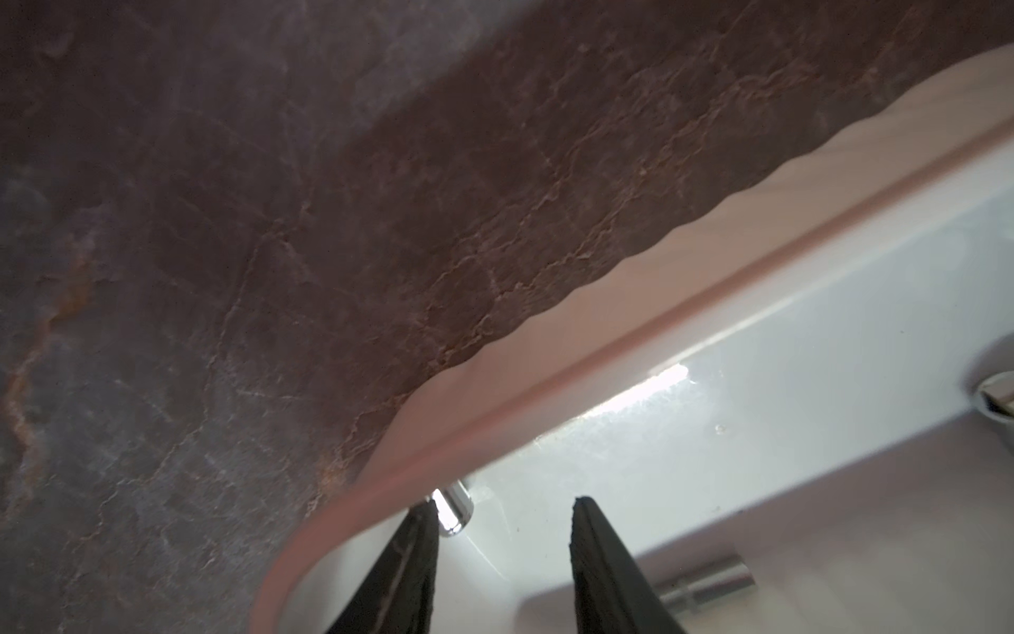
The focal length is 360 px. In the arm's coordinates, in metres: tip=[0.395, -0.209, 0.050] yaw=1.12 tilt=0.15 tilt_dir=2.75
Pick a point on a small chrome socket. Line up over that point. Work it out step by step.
Small chrome socket: at (455, 507)
Going straight down, the gripper lands at: (504, 430)
Error right in the picture ≈ -0.016 m
Error up in the picture ≈ -0.019 m
Picture right, in the arm's axes = (cos(yaw), sin(yaw)) = (cos(1.12), sin(1.12)) = (0.436, 0.900)
Picture up, in the arm's axes = (-sin(yaw), cos(yaw)) = (-0.900, 0.436)
Move = error right · picture right + error up · picture up = -0.016 · (0.436, 0.900) + (-0.019) · (-0.900, 0.436) = (0.010, -0.023) m
New position = tip + move = (0.395, -0.209) + (0.010, -0.023) = (0.405, -0.232) m
Length of the move = √(0.010² + (-0.023)²) = 0.025 m
Lined up already (within 0.02 m)? 0.025 ≥ 0.02, so no
